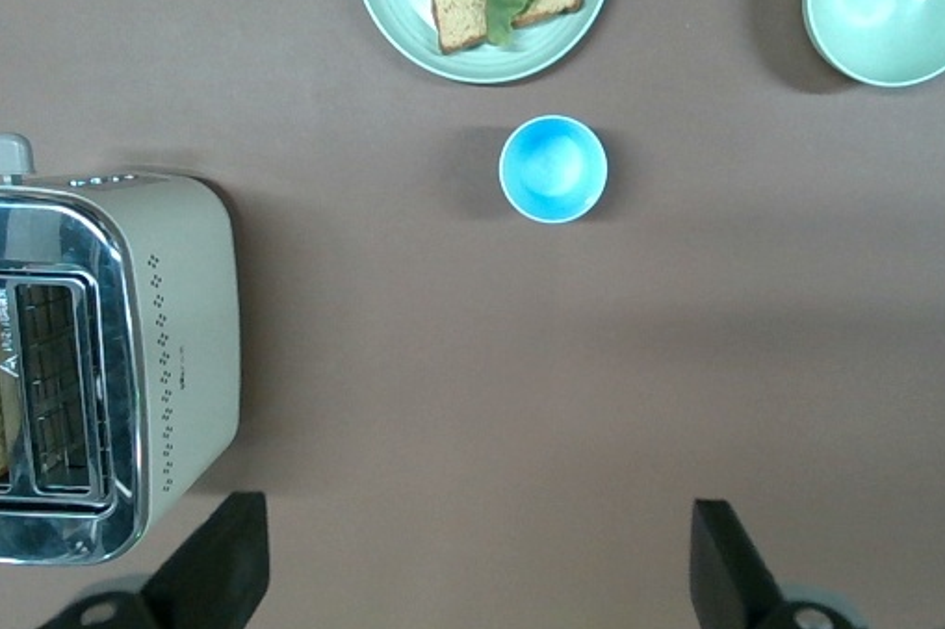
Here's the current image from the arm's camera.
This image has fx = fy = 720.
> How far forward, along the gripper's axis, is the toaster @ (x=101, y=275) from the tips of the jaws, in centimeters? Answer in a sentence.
The gripper's remaining advance to be level with the toaster @ (x=101, y=275) is 27.4 centimeters.
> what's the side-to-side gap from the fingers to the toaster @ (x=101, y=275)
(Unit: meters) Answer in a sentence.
The arm's lateral step to align the jaws with the toaster @ (x=101, y=275) is 0.249 meters left.
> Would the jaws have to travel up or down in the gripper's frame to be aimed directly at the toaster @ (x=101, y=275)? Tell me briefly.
Move the gripper up.
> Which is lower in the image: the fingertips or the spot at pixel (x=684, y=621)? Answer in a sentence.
In the image, the spot at pixel (x=684, y=621) appears lower than the fingertips.
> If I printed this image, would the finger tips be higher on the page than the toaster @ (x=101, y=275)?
No.
